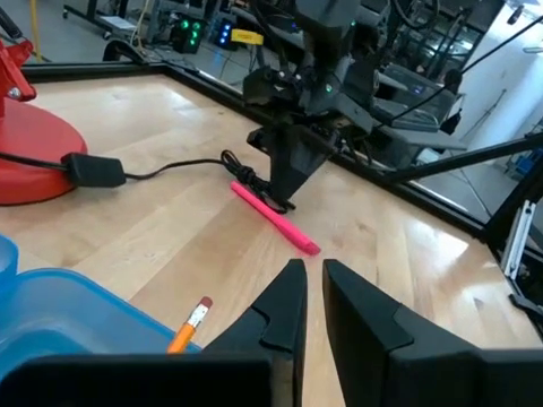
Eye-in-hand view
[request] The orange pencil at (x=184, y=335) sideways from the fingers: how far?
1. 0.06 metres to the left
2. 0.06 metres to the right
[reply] 1
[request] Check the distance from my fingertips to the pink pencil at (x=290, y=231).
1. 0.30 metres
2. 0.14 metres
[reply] 1
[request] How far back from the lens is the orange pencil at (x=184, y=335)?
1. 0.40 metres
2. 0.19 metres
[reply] 2
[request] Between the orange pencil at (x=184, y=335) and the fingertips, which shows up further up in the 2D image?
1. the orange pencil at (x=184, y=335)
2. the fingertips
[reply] 2
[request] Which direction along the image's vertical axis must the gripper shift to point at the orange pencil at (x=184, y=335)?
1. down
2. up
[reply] 1
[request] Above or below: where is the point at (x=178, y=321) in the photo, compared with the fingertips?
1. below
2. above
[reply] 1
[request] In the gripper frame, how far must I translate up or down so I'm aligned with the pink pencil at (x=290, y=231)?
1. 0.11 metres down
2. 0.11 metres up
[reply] 1
